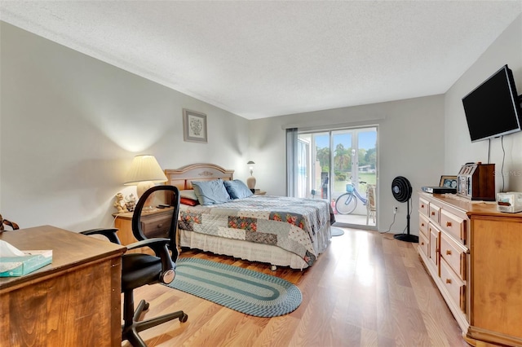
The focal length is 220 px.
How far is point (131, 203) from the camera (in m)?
2.75
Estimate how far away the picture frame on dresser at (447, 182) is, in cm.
290.5
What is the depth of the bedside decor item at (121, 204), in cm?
264.6
